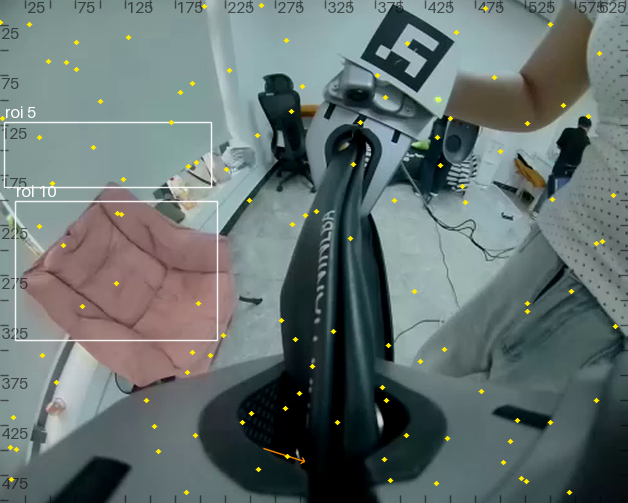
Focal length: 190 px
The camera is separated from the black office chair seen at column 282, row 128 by 5.4 feet.
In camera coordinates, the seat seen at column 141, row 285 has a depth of 2.3 feet.
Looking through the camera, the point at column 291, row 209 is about 6.2 feet away.
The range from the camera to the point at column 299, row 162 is 6.8 feet.
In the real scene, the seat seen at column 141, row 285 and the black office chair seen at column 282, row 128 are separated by 5.6 feet, point to point.
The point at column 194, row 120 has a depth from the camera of 4.0 feet.
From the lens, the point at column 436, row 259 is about 4.6 feet away.
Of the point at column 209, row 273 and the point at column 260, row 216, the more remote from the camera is the point at column 260, row 216.
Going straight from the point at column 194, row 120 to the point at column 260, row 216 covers 3.4 feet.
